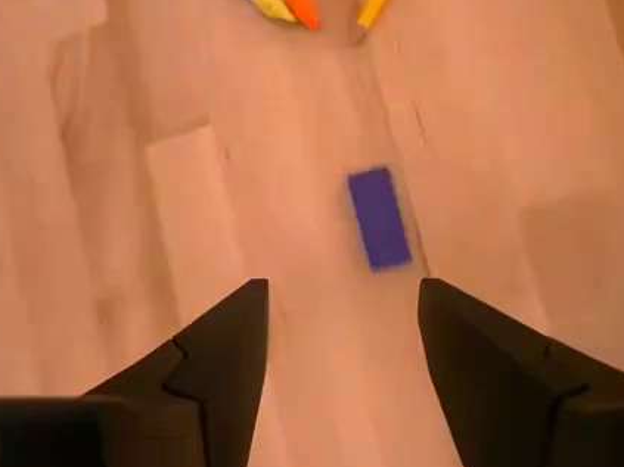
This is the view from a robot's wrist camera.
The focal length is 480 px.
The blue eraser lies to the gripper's right.
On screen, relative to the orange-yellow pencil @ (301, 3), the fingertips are lower.
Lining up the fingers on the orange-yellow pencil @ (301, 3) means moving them 1 centimetre left and 7 centimetres up.
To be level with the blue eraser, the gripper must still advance 13 centimetres.
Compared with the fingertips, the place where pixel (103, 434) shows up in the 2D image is lower.
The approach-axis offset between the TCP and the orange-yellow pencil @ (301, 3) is 17 centimetres.
